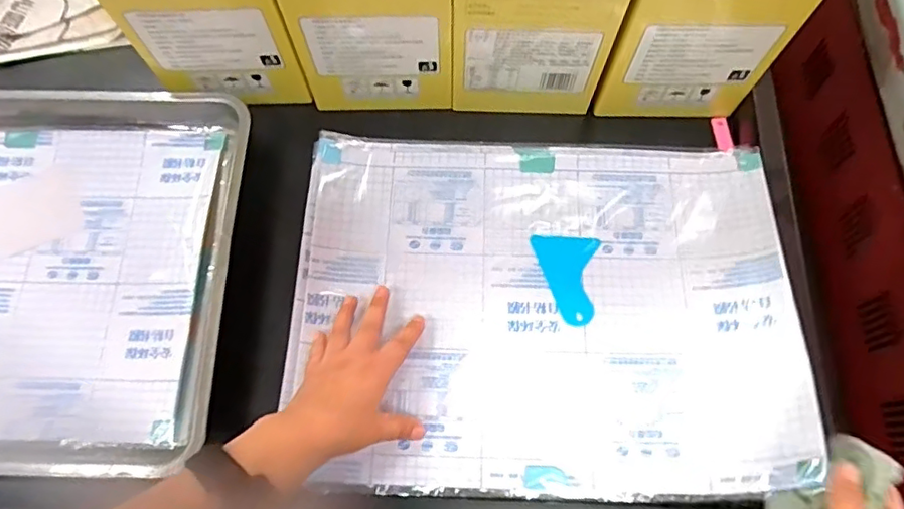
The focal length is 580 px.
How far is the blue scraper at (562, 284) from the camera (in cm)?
59.1
